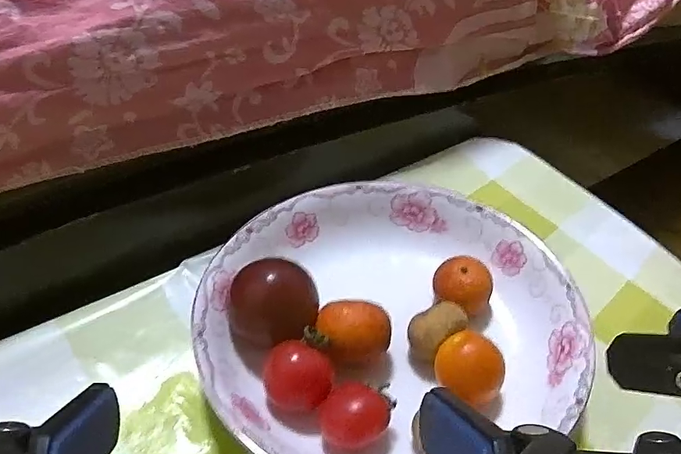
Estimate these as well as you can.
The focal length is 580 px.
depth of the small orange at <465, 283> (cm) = 27.2
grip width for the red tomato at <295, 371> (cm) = 2.9
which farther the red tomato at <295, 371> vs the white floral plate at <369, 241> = white floral plate
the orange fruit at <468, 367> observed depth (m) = 0.231
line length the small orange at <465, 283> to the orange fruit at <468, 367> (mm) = 54
